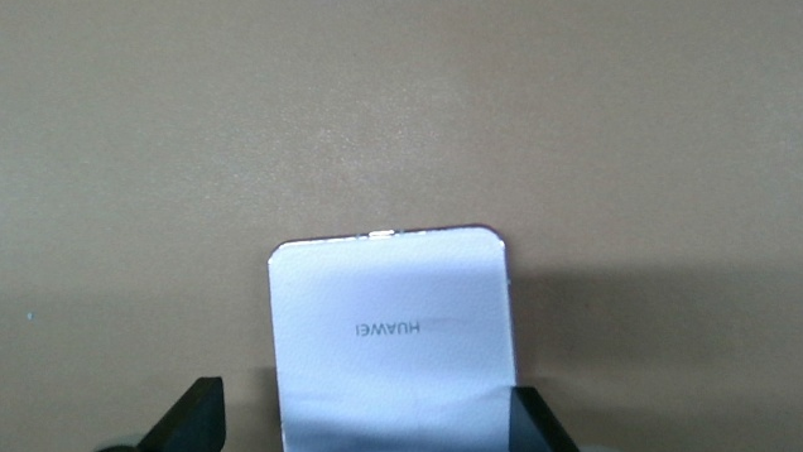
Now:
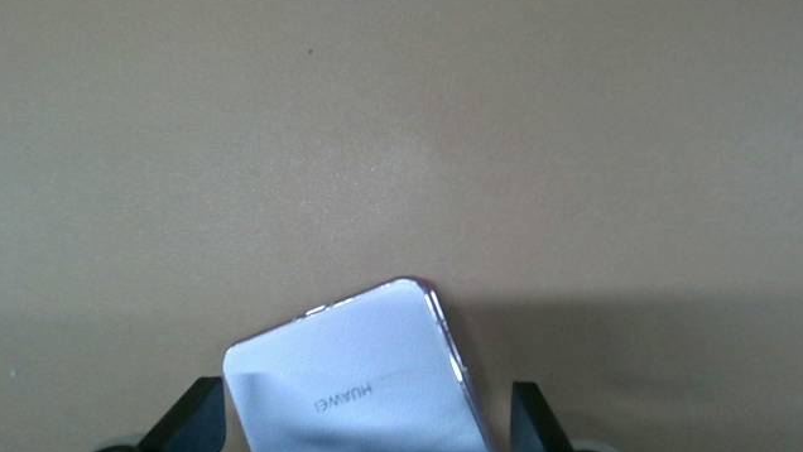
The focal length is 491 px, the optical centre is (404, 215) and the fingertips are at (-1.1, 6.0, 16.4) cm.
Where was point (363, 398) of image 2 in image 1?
[408, 335]
